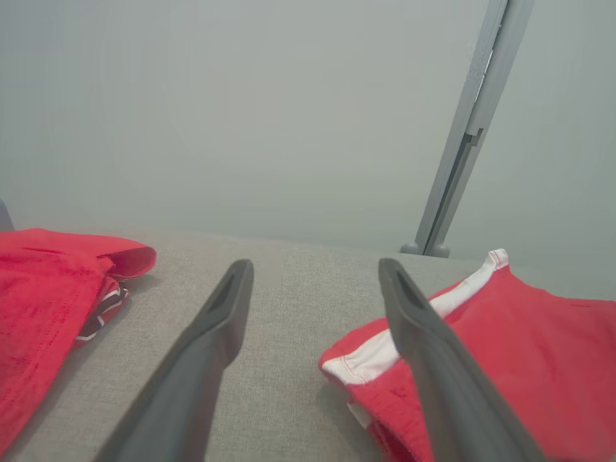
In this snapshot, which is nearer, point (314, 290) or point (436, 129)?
point (314, 290)

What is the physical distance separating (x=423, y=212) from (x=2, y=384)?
0.67m

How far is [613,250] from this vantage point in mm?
707

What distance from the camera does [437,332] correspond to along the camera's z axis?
2.84 inches

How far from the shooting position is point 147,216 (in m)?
0.71

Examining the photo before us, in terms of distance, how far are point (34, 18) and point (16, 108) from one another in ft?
0.58

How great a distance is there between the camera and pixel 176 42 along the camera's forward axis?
1.778 feet

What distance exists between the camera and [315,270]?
35.8cm

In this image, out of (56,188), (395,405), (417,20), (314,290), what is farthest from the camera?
(56,188)

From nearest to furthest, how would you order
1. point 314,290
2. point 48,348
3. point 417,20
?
1. point 48,348
2. point 314,290
3. point 417,20

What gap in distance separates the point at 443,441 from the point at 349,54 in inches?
23.48

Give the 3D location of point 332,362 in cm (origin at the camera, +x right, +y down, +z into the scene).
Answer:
(1.4, 7.7, 18.7)

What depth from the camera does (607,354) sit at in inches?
9.60

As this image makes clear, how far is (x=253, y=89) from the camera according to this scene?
1.889ft

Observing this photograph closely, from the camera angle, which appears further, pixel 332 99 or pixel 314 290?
pixel 332 99

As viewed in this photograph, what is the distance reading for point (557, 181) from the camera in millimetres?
637

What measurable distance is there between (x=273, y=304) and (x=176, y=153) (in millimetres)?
469

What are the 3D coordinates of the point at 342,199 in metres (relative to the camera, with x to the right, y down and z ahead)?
(0.073, -0.067, 0.674)

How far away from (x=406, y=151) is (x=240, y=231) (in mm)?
391

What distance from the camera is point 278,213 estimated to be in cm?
69.6

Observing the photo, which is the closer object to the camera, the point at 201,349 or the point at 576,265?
the point at 201,349

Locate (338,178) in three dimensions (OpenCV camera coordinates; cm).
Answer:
(6.3, -10.7, 65.3)

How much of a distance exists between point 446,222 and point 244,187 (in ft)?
1.46
